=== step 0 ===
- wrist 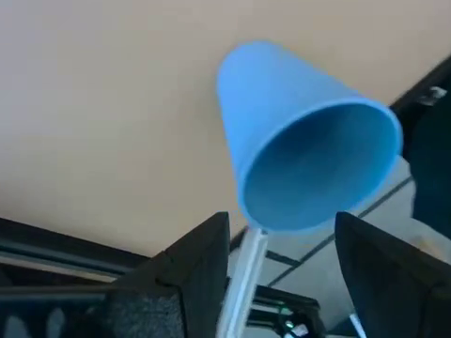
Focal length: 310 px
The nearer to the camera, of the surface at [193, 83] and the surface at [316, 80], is the surface at [316, 80].
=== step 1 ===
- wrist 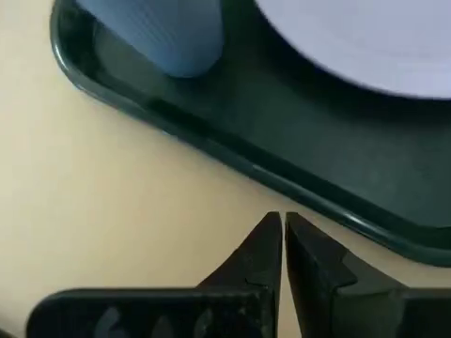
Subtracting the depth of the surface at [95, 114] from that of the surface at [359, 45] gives -0.061 m.
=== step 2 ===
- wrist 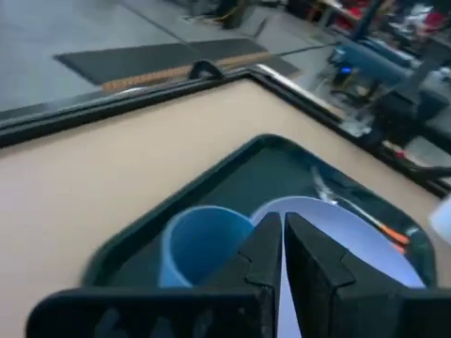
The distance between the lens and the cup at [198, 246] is 0.260 m.
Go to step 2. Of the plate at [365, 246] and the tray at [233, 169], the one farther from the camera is the tray.
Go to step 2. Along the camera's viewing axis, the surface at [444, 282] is 0.456 m out.
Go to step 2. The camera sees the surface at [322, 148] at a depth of 0.671 m.
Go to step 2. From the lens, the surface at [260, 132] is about 0.624 m away.
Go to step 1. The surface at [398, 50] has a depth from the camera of 0.193 m.
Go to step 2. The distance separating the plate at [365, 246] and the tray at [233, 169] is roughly 0.229 m.
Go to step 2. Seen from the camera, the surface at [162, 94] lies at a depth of 0.585 m.
